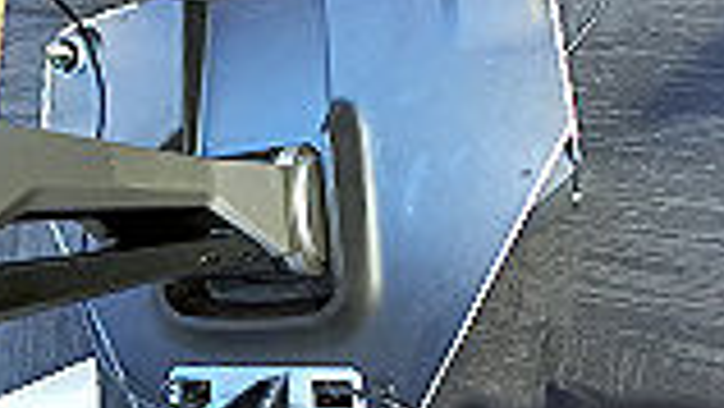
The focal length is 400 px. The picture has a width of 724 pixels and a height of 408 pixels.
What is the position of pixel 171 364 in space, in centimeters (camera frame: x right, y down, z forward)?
(-21.6, 18.3, 44.6)

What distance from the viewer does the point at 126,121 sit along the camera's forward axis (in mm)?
502

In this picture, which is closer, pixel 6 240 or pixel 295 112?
pixel 295 112

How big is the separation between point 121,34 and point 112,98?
0.09 metres

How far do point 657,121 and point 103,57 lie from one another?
0.78 meters

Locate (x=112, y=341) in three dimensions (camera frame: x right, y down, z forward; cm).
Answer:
(-29.8, 16.5, 46.5)

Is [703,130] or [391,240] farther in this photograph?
[703,130]

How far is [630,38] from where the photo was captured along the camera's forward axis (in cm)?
61.3

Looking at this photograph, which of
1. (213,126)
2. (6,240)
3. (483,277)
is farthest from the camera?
(6,240)

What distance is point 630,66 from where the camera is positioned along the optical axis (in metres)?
0.61

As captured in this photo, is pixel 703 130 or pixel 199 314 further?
pixel 703 130

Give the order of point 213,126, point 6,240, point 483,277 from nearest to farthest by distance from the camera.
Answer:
1. point 483,277
2. point 213,126
3. point 6,240

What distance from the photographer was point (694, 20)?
591 millimetres

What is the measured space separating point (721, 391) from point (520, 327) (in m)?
0.26

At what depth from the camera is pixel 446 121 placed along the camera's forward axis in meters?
0.40

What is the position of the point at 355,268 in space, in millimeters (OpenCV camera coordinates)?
(-7, 66, 409)

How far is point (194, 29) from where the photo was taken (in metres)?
0.51

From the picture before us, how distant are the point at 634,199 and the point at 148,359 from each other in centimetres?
69.1

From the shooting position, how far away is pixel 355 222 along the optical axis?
41.1 cm

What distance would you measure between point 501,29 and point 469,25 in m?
0.03

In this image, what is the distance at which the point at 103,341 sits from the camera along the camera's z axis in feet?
1.52

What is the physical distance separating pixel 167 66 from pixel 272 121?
16.3cm

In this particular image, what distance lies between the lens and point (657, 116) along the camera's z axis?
1.963 ft
